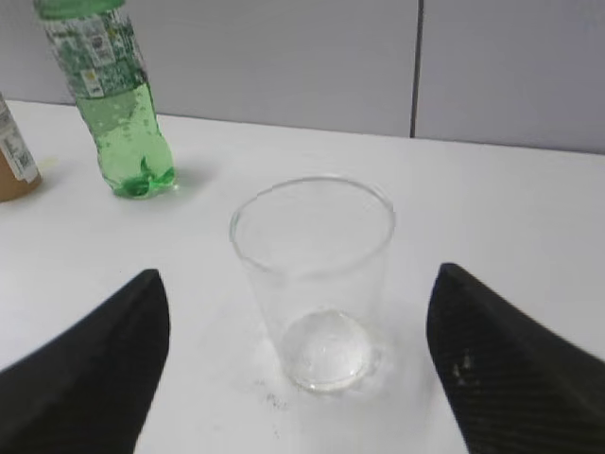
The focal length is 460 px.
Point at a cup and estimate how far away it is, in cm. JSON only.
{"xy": [312, 236], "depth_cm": 26.4}
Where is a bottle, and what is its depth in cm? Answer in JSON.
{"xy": [89, 32], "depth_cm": 32.1}
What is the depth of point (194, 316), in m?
0.289
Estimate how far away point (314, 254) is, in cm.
28.6
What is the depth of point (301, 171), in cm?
41.8
